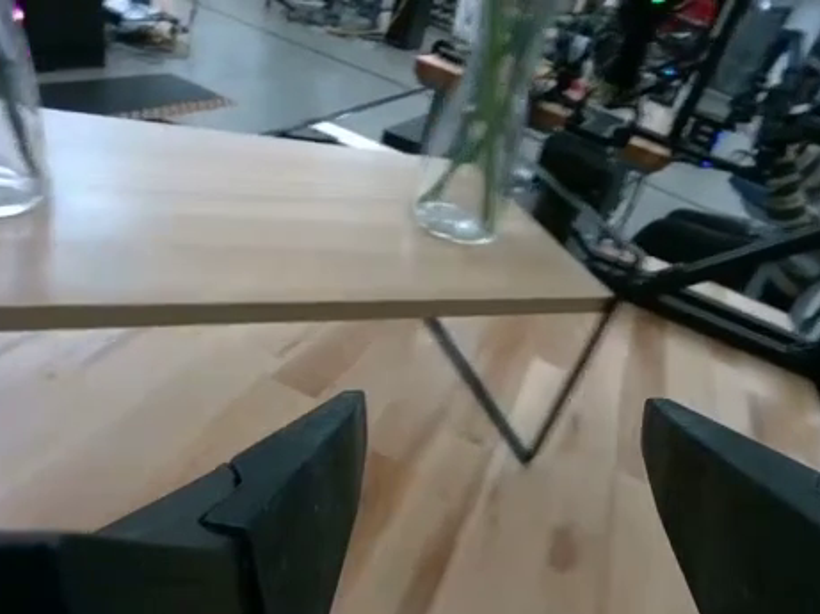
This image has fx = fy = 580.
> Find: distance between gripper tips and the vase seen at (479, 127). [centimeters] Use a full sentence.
Right now, the vase seen at (479, 127) is 25.2 cm from the gripper tips.
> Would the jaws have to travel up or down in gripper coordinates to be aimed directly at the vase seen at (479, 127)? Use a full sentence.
In gripper coordinates, pointing straight at the vase seen at (479, 127) requires the gripper to move up.
